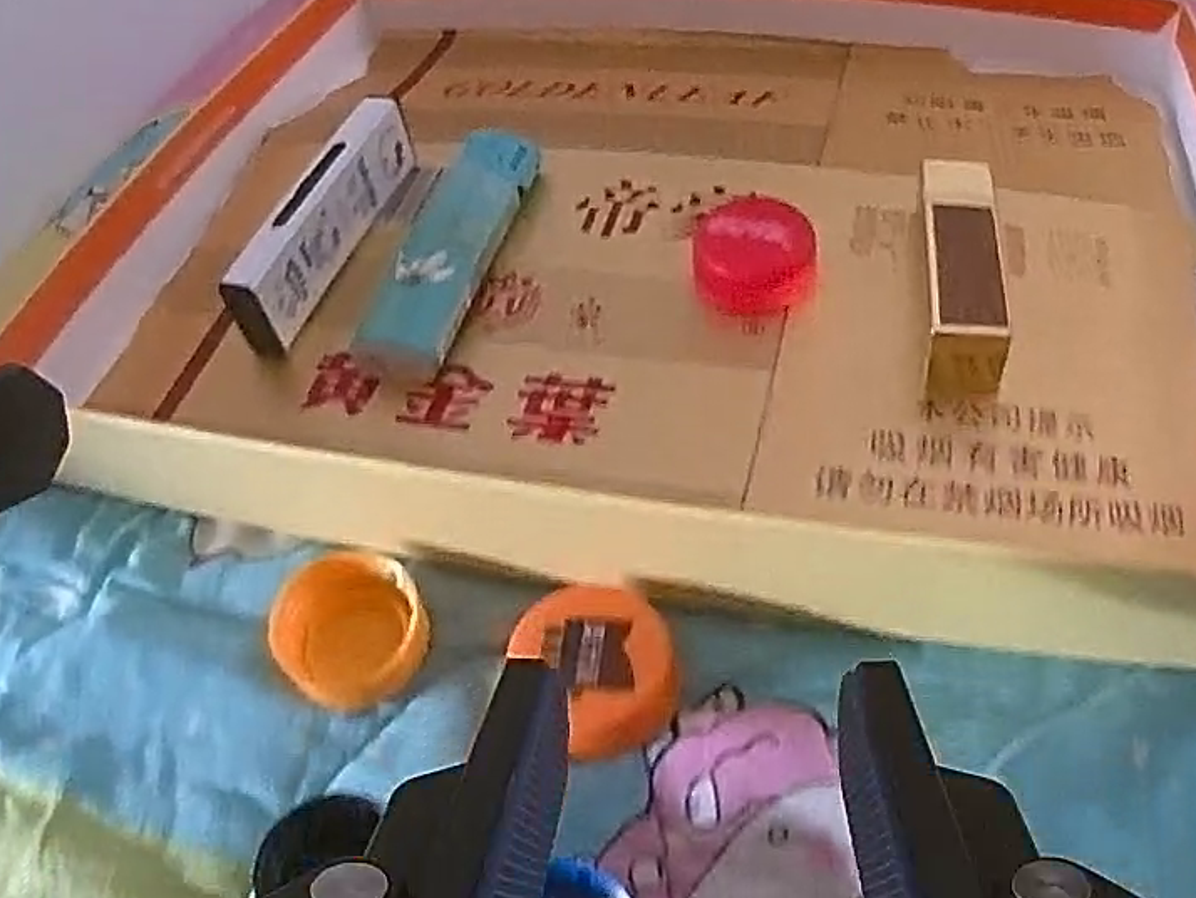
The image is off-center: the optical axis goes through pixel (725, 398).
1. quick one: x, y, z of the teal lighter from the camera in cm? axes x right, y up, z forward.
(-6.9, 2.5, 23.6)
